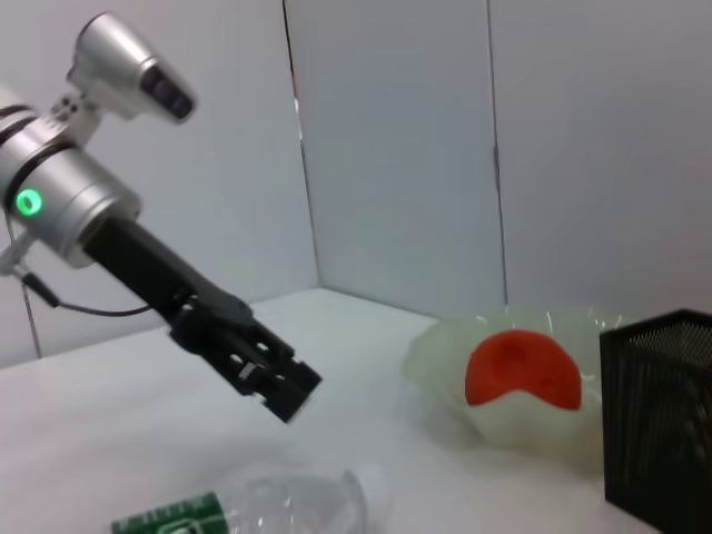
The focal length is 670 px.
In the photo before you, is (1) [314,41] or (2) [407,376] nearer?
(2) [407,376]

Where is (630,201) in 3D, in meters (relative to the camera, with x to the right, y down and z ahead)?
(0.222, -0.055, 0.564)

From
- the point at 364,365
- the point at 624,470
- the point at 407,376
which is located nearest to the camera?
the point at 624,470

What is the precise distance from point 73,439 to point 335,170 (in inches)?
19.51

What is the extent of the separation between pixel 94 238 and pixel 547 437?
1.081ft

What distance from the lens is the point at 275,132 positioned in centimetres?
97.2

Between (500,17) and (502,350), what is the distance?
0.33 m

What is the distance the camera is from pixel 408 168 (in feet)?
2.62

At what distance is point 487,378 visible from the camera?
1.647 feet

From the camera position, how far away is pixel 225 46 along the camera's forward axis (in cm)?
91.3

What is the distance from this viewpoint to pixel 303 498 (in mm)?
452

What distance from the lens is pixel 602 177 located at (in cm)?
58.2

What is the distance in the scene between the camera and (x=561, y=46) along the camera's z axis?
0.59 metres

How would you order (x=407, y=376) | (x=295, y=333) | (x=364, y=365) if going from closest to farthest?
(x=407, y=376) < (x=364, y=365) < (x=295, y=333)

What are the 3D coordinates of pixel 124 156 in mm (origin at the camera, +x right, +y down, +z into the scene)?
(-303, -142, 857)

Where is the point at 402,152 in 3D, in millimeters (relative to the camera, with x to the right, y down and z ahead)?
(46, -138, 802)

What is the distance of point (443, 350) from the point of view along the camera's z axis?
57.8cm

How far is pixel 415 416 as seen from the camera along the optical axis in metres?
0.56

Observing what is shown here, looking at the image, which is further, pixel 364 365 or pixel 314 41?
pixel 314 41

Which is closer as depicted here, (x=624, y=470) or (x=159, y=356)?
(x=624, y=470)

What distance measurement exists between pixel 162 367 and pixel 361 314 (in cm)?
25.7

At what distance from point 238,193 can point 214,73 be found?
16.2 centimetres

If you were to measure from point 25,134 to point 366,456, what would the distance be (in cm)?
32.3
